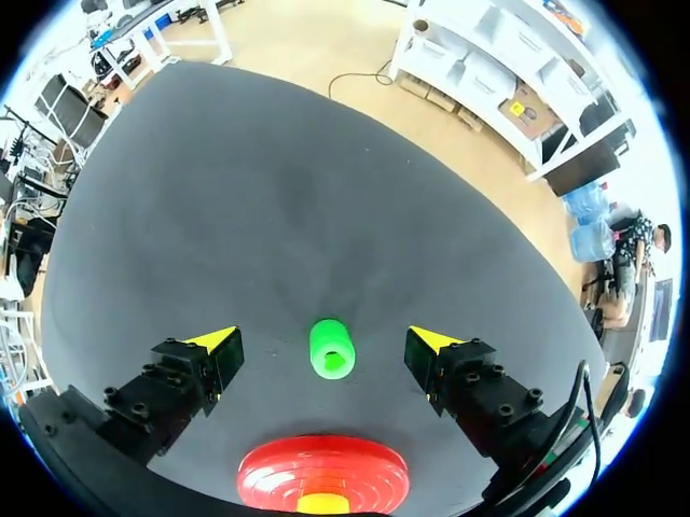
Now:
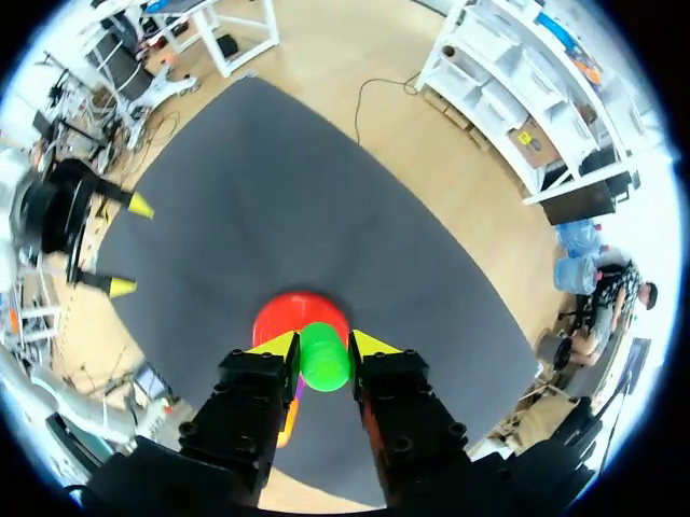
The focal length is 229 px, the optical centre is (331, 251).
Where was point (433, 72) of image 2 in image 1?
[407, 55]
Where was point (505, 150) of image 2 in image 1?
[499, 126]
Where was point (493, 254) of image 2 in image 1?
hidden
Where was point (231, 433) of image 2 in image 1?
on the gripper
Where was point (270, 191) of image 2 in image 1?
[189, 233]
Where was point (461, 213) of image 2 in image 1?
hidden
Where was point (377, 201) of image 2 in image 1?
[423, 214]
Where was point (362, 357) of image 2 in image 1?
on the gripper
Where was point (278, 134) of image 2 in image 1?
[201, 121]
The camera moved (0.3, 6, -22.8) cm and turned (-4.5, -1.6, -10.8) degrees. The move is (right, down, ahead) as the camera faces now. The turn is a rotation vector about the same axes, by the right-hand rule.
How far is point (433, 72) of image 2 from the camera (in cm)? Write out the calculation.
Same point in image 1: (407, 55)
Lens distortion: too large to triangulate
Estimated depth: about 99.9 cm
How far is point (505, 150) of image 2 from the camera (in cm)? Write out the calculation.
Same point in image 1: (499, 126)
Lens distortion: too large to triangulate
Estimated depth: about 101.0 cm
